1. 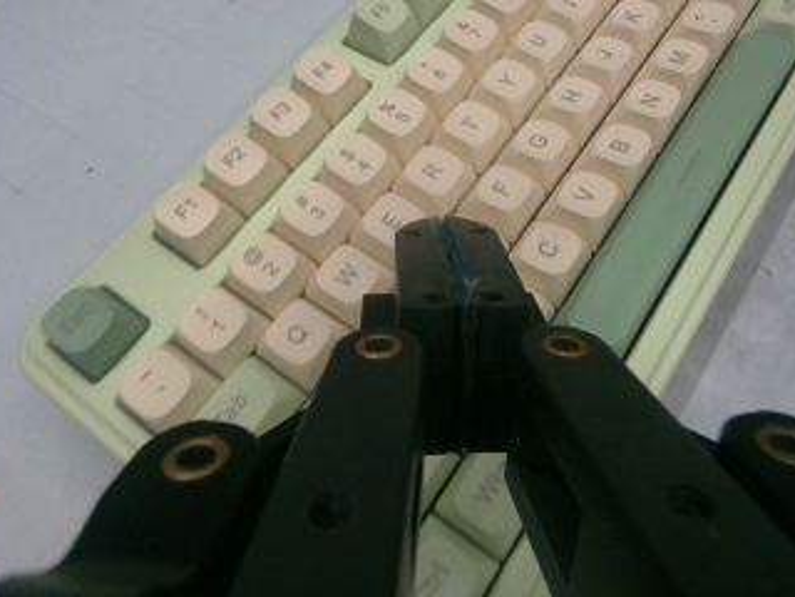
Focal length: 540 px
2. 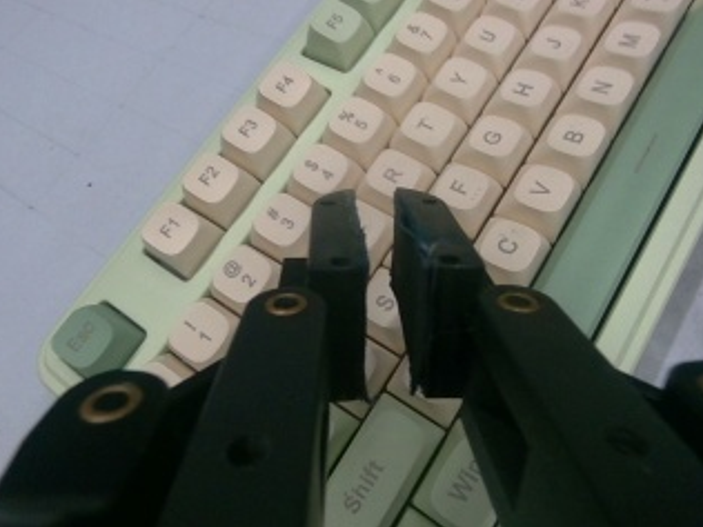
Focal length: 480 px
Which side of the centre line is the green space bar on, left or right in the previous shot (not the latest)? right
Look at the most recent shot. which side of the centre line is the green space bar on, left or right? right
